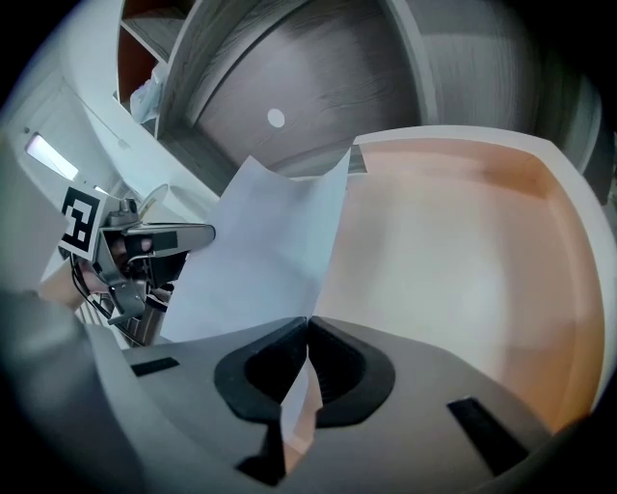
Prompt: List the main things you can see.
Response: A white sheet, an open drawer or tray with an orange-tinted inside, wood-grain shelving, a second gripper with a black-and-white square marker, and the near gripper's dark fingertips.

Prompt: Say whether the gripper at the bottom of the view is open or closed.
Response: It looks closed.

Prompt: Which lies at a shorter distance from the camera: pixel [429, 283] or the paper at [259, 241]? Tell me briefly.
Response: Pixel [429, 283], I think.

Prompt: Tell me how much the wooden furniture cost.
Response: Can't tell from the photo.

